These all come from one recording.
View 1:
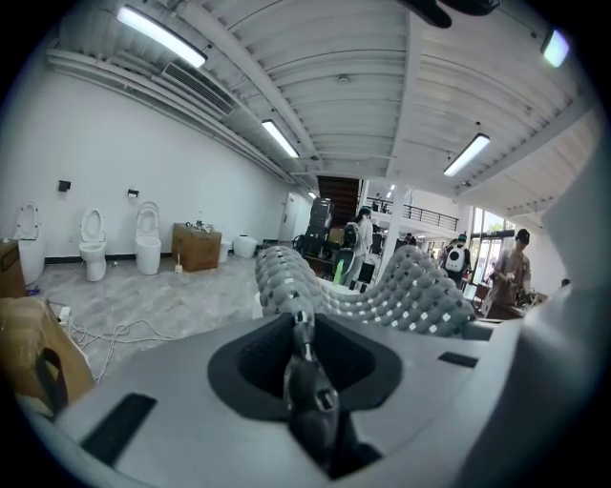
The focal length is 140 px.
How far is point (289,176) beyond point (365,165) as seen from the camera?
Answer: 1.12 metres.
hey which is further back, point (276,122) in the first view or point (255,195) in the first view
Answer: Point (255,195) in the first view.
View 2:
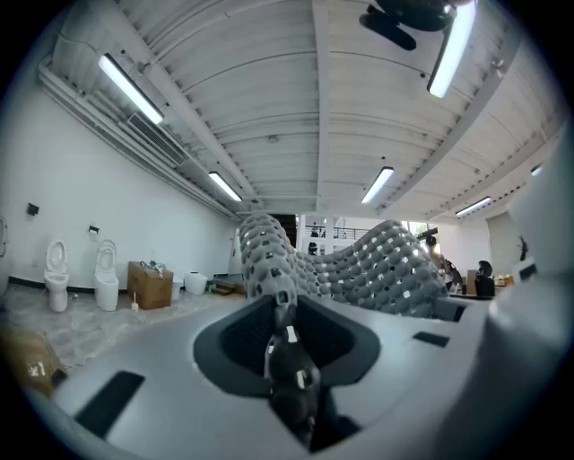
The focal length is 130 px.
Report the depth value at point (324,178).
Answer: 2.68 metres.
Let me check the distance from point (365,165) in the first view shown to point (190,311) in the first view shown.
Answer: 4.21 metres.
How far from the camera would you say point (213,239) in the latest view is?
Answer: 4.17 metres.
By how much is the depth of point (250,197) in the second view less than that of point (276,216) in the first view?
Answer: 1.46 metres.
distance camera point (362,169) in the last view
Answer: 2.20 metres.
